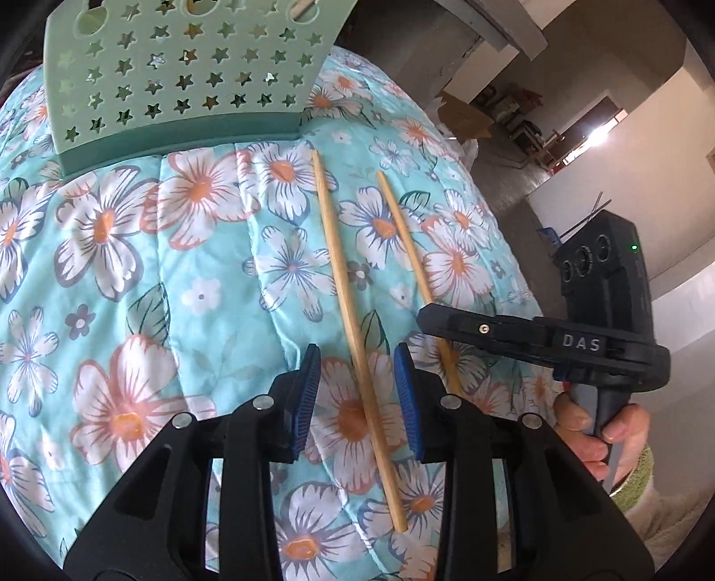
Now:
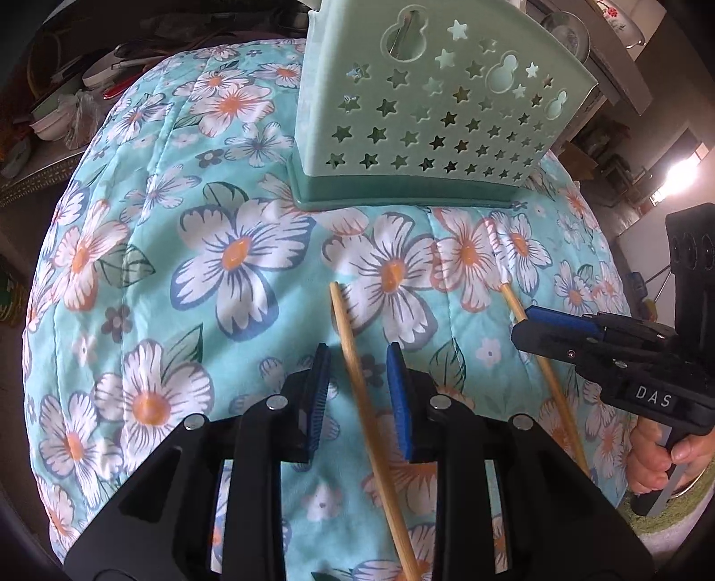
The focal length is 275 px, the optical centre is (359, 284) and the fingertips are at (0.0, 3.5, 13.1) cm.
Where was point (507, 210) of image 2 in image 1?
[287, 141]
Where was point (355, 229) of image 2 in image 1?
[84, 190]
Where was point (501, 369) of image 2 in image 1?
[220, 316]
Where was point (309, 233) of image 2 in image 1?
[48, 202]
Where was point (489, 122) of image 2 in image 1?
[209, 47]
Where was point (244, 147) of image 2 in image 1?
[42, 143]
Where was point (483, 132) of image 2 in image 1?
[206, 59]
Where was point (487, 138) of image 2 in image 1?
[215, 64]
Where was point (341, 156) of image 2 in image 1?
[74, 129]
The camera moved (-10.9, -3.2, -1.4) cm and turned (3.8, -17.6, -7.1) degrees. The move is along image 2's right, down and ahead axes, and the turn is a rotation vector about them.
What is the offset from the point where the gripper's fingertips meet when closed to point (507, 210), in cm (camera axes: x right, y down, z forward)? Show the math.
In image 1: (287, 141)
Lens distortion: too large to triangulate
Depth by eye ≈ 19.5 cm
Right of the camera ≈ 12.1 cm
Down from the camera ≈ -6.0 cm
From the fingertips = (right, down, depth) - fingertips = (12.1, -6.0, 19.5) - (0.0, 3.5, 13.1) = (12.1, -9.5, 6.4) cm
If I closed now, would that point be between the fingertips? no
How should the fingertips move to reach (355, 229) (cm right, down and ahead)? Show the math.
In image 1: (84, 190)
Lens distortion: too large to triangulate
Depth by eye ≈ 14.5 cm
Right of the camera = (x - centre x) · depth / focal length = (355 - 359) · 14.5 / 275 = -0.2 cm
Down from the camera = (y - centre y) · depth / focal length = (229 - 284) · 14.5 / 275 = -2.9 cm
From the fingertips = (right, down, depth) - fingertips = (-0.2, -2.9, 14.5) - (0.0, 3.5, 13.1) = (-0.2, -6.4, 1.4) cm
If I closed now, would that point be between the fingertips? no
